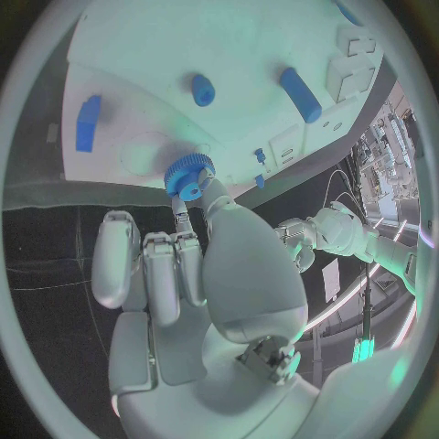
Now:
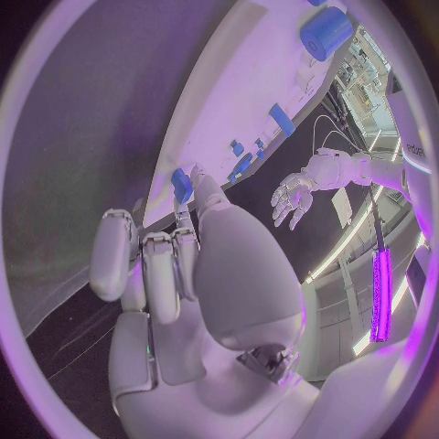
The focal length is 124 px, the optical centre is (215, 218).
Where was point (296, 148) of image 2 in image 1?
[300, 203]
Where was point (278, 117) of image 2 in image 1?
[295, 86]
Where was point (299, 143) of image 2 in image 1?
[305, 198]
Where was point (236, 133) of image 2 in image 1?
[209, 60]
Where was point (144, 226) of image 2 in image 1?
[70, 177]
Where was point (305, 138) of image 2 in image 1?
[311, 195]
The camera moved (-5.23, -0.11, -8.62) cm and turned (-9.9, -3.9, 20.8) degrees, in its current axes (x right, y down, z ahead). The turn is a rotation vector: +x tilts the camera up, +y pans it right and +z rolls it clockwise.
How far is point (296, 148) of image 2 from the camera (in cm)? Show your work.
In image 1: (300, 203)
Lens distortion: too large to triangulate
Estimated depth: about 68.3 cm
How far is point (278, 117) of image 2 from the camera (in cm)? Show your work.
In image 1: (295, 86)
Lens distortion: too large to triangulate
Estimated depth: about 12.8 cm
